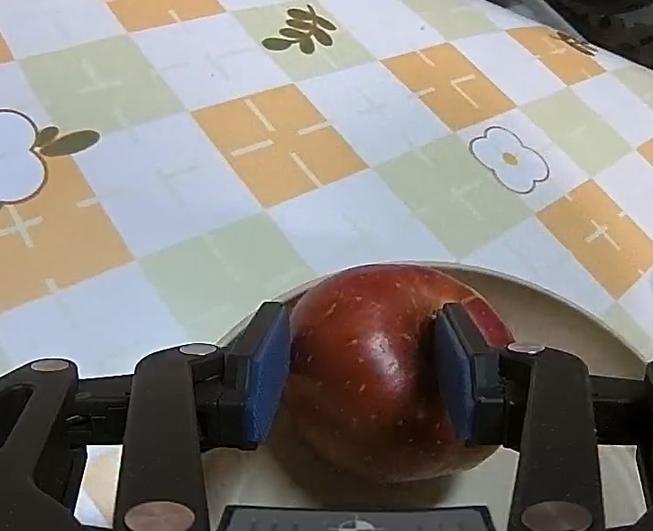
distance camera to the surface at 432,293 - 0.17 metres
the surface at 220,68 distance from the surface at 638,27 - 1.35 metres
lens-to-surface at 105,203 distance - 0.24 metres
